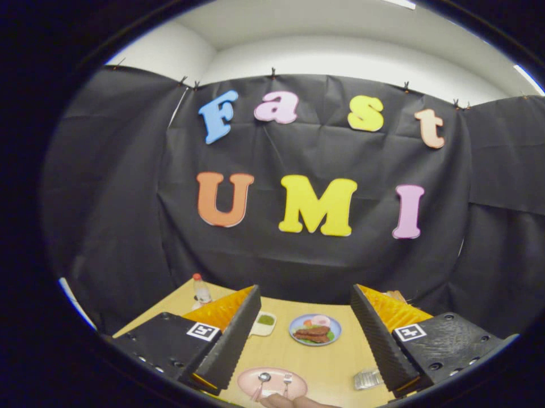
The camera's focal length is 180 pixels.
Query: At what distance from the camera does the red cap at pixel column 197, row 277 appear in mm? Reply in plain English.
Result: Depth: 589 mm.
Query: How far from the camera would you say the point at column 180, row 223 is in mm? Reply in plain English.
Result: 935 mm or so.
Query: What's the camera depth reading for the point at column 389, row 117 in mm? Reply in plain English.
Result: 686 mm, roughly.
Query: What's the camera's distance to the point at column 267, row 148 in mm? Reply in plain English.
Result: I'd estimate 831 mm.
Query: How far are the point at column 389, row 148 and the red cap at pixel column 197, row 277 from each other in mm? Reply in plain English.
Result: Straight line: 1043 mm.
